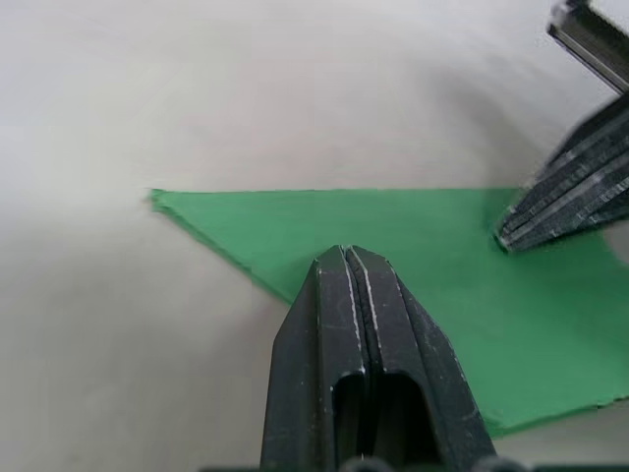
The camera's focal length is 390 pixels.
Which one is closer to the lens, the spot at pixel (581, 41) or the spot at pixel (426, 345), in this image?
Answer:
spot at pixel (426, 345)
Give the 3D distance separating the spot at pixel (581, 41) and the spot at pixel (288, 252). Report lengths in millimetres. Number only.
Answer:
132
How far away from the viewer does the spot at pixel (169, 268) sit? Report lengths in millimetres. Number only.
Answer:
100
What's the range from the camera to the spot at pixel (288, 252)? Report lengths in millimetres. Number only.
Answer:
106
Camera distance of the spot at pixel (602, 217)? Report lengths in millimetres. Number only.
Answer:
110
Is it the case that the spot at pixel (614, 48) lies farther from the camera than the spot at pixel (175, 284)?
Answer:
Yes
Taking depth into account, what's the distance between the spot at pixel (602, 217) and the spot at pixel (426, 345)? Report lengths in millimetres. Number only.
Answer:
82
